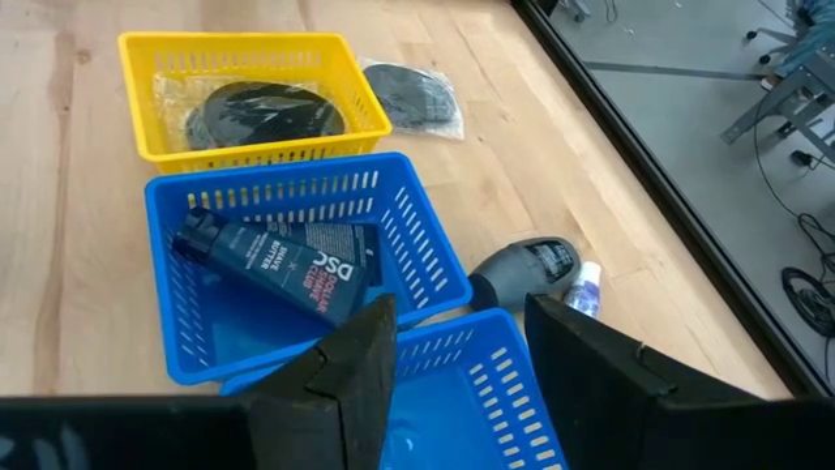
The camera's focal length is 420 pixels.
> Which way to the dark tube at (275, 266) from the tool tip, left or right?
left
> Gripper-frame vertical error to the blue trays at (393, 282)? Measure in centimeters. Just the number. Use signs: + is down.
7.4
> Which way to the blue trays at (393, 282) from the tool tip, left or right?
left
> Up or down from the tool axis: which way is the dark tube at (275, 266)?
down
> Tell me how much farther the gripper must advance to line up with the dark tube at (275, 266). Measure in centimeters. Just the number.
10.7
